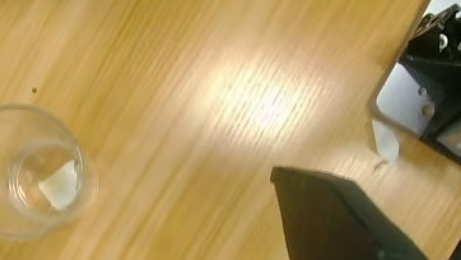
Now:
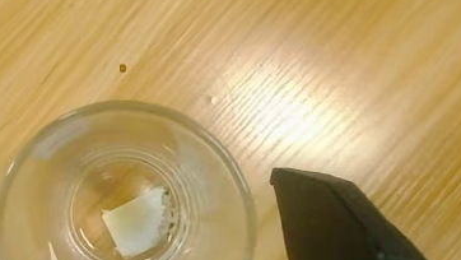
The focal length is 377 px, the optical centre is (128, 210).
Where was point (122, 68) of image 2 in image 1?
[34, 90]
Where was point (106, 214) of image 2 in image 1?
[41, 184]
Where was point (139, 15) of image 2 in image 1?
[38, 56]
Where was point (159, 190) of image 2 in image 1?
[71, 162]
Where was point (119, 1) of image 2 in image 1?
[24, 50]
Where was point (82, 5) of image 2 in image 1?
[2, 57]
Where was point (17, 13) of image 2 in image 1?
out of view
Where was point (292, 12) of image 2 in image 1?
[133, 34]
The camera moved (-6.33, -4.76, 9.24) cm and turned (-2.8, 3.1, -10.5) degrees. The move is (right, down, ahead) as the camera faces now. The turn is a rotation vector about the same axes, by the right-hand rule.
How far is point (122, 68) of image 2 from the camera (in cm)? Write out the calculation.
In image 1: (34, 90)
Lens distortion: small
Without the rotation = (34, 90) rotated by (2.8, -3.1, 10.5) degrees = (36, 50)
Shift in x = 36 − 122 = -86 px
Pixels from centre = 36 − 128 = -92 px
Depth = (focal length × move right − pixels from centre × move ahead) / shift = (377 × (-6.33) − (-92) × 9.24) / (-86) = (-2386.41 − (-850.08)) / (-86) = -1536.33 / (-86) = 17.9 cm
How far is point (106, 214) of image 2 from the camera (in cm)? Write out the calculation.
In image 1: (41, 184)
Lens distortion: small
Without the rotation = (41, 184) rotated by (2.8, -3.1, 10.5) degrees = (27, 147)
Shift in x = 27 − 106 = -79 px
Pixels from centre = 27 − 128 = -101 px
Depth = (focal length × move right − pixels from centre × move ahead) / shift = (377 × (-6.33) − (-101) × 9.24) / (-79) = (-2386.41 − (-933.24)) / (-79) = -1453.17 / (-79) = 18.4 cm
